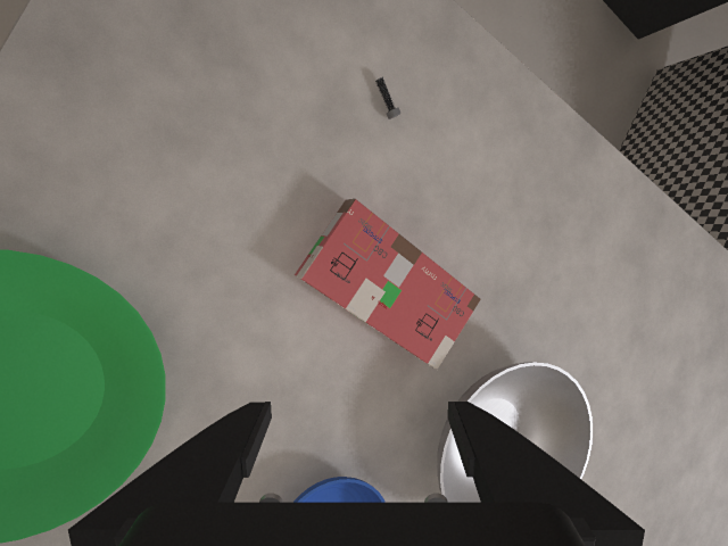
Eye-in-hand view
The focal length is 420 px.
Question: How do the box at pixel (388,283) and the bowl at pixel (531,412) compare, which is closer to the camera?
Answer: Should be the box.

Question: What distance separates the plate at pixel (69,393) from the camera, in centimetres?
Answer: The camera is 31.3 centimetres from the plate at pixel (69,393).

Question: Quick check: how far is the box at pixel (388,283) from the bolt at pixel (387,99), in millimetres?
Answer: About 162 millimetres, straight-line.

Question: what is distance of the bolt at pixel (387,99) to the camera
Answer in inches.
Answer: It's roughly 14.6 inches from the lens.

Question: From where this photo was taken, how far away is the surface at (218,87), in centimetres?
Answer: Approximately 32.9 centimetres.

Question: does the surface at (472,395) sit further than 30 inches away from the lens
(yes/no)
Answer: No.

